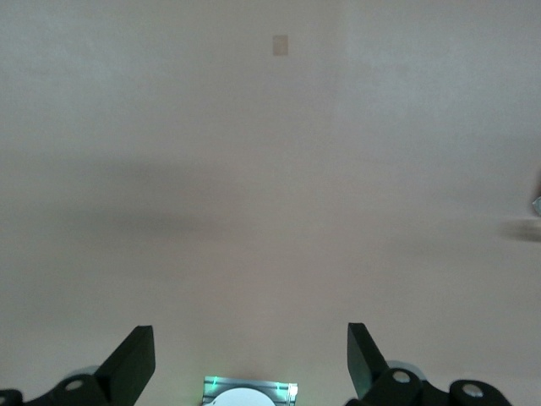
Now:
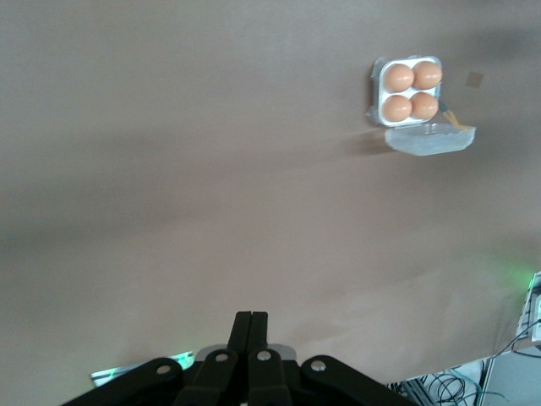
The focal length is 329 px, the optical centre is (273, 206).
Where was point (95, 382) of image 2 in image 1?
[205, 386]
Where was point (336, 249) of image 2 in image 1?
[466, 323]
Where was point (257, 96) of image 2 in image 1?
[438, 167]
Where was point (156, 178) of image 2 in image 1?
[330, 216]
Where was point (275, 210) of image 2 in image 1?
[421, 270]
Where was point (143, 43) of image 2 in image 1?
[361, 106]
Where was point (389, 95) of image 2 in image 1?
out of view
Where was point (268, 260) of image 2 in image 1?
[399, 316]
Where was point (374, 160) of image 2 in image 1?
[527, 246]
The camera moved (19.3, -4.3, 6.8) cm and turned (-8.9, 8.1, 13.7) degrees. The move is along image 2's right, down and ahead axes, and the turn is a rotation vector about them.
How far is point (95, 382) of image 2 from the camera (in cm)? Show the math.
In image 1: (205, 386)
Lens distortion: small
With the camera's turn undone = (205, 386) rotated by (8.9, -8.1, -13.7) degrees = (200, 344)
Disparity in x = 200 - 95 = 105 px
Pixels from centre = 200 - 273 = -73 px
Depth = (focal length · move right - pixels from centre · move ahead) / disparity = (329 · 19.3 - (-73) · 6.8) / 105 = (6349.7 - (-496.4)) / 105 = 6846.1 / 105 = 65.2 cm
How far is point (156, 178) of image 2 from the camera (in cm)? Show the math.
In image 1: (330, 216)
Lens distortion: small
With the camera's turn undone = (330, 216) rotated by (8.9, -8.1, -13.7) degrees = (278, 157)
Disparity in x = 278 - 156 = 122 px
Pixels from centre = 278 - 273 = 5 px
Depth = (focal length · move right - pixels from centre · move ahead) / disparity = (329 · 19.3 - 5 · 6.8) / 122 = (6349.7 - 34) / 122 = 6315.7 / 122 = 51.8 cm
